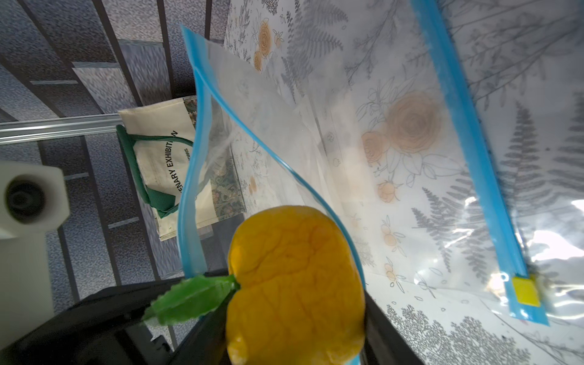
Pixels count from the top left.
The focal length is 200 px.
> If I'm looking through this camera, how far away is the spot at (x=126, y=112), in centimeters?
About 49.3 cm.
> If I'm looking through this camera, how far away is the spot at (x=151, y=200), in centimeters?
About 47.5 cm.
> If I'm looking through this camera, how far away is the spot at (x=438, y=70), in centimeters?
About 12.9 cm.
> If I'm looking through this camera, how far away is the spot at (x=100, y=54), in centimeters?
About 43.3 cm.
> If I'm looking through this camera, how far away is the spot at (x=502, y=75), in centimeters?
About 10.6 cm.
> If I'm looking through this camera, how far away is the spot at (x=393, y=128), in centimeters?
About 16.4 cm.
